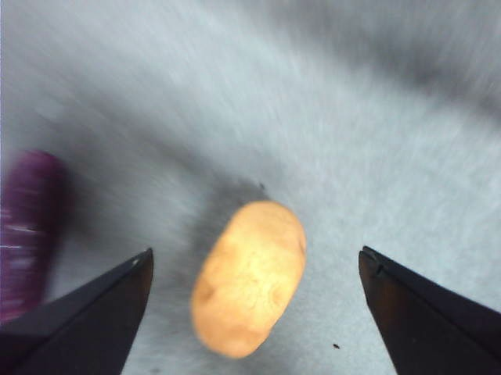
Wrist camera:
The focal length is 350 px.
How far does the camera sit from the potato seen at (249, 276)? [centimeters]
19.5 centimeters
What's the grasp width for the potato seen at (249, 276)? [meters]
0.053 meters
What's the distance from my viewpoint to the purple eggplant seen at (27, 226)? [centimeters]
22.6 centimeters
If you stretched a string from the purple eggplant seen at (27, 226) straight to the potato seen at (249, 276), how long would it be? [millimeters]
146 millimeters
